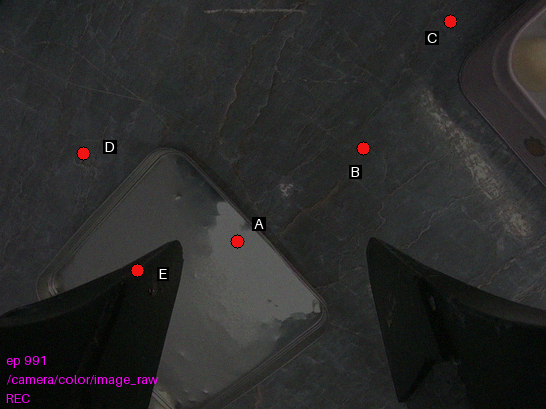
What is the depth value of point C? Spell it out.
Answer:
twenty centimetres
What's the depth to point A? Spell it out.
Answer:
twenty-five centimetres
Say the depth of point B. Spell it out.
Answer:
twenty-three centimetres
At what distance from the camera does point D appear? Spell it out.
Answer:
twenty-six centimetres
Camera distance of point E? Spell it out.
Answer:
ten centimetres
